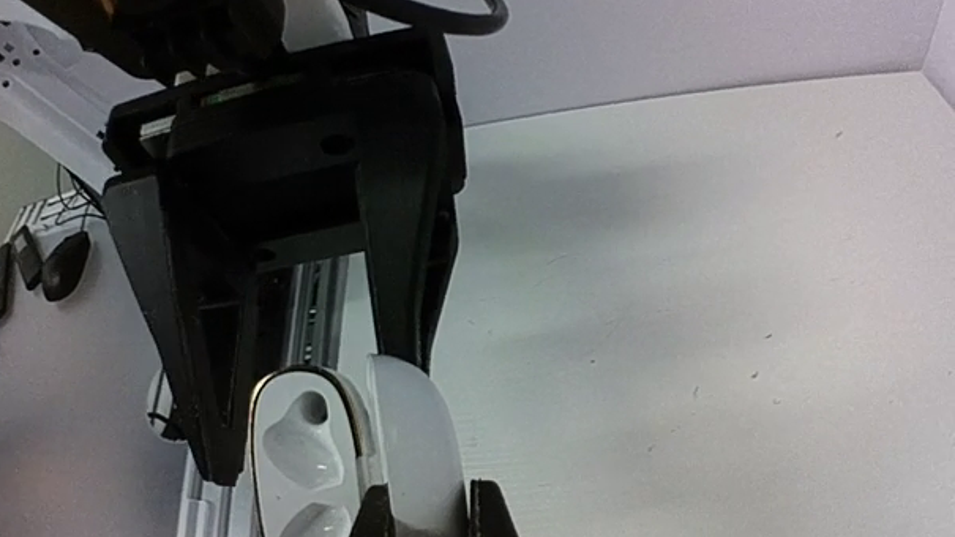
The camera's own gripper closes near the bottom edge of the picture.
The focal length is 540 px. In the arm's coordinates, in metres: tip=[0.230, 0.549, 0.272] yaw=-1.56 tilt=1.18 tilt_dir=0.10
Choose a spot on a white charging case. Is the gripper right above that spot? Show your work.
White charging case: at (325, 443)
Spot straight below the gripper: (435, 511)
Offset right in the picture ≈ -0.022 m
Offset up in the picture ≈ 0.014 m
Picture right, in the arm's axes = (cos(yaw), sin(yaw)) = (cos(-1.56), sin(-1.56)) = (0.011, -1.000)
Picture up, in the arm's axes = (-sin(yaw), cos(yaw)) = (1.000, 0.011)
Move = offset right × picture right + offset up × picture up = -0.022 × (0.011, -1.000) + 0.014 × (1.000, 0.011) = (0.014, 0.022) m
New position = tip + move = (0.230, 0.549) + (0.014, 0.022) = (0.244, 0.571) m
Distance to move = √(0.014² + 0.022²) = 0.026 m
Lined up (within 0.02 m)? 0.026 ≥ 0.02, so no
